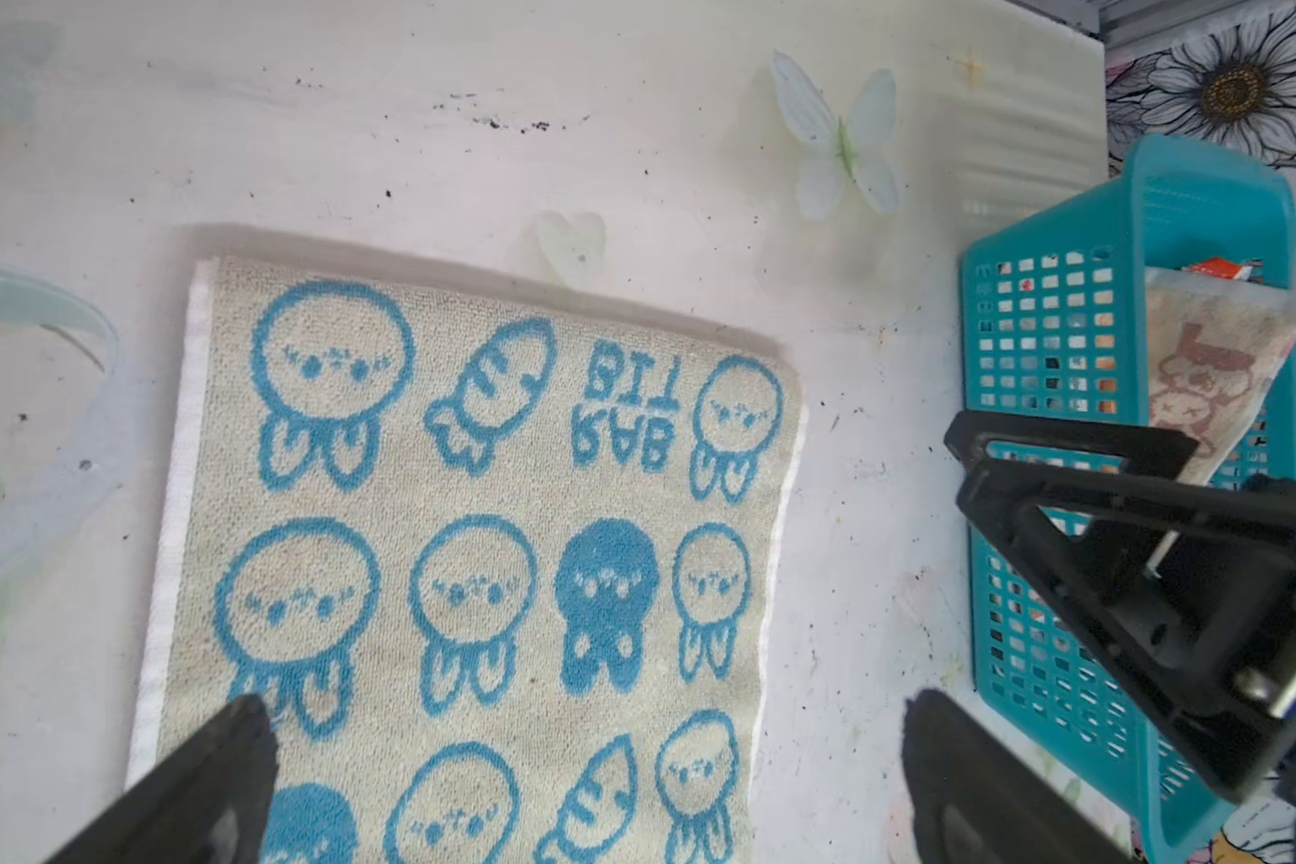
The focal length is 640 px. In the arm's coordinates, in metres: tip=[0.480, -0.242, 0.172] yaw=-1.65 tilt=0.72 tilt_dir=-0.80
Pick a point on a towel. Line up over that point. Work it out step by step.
Towel: pixel (478, 494)
Where the gripper would land: (366, 545)
Offset right in the picture ≈ 0.042 m
Offset up in the picture ≈ 0.014 m
Picture right, in the arm's axes = (cos(yaw), sin(yaw)) = (cos(-1.65), sin(-1.65)) = (-0.079, -0.997)
Picture up, in the arm's axes = (-sin(yaw), cos(yaw)) = (0.997, -0.079)
Move = offset right * picture right + offset up * picture up = 0.042 * (-0.079, -0.997) + 0.014 * (0.997, -0.079) = (0.011, -0.043) m
Goal = tip + move = (0.480, -0.242) + (0.011, -0.043) = (0.491, -0.285) m
Length of the move = sqrt(0.011^2 + (-0.043)^2) = 0.044 m
Lined up to begin with (within 0.02 m)? 0.044 >= 0.02, so no
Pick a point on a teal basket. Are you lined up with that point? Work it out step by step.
Teal basket: pixel (1050, 283)
Where the gripper would land: (366, 545)
Offset right in the picture ≈ 0.355 m
Offset up in the picture ≈ 0.108 m
Picture right, in the arm's axes = (cos(yaw), sin(yaw)) = (cos(-1.65), sin(-1.65)) = (-0.079, -0.997)
Picture up, in the arm's axes = (-sin(yaw), cos(yaw)) = (0.997, -0.079)
Move = offset right * picture right + offset up * picture up = 0.355 * (-0.079, -0.997) + 0.108 * (0.997, -0.079) = (0.080, -0.362) m
Goal = tip + move = (0.480, -0.242) + (0.080, -0.362) = (0.560, -0.604) m
Length of the move = sqrt(0.080^2 + (-0.362)^2) = 0.371 m
Lined up (within 0.02 m)? 0.371 >= 0.02, so no
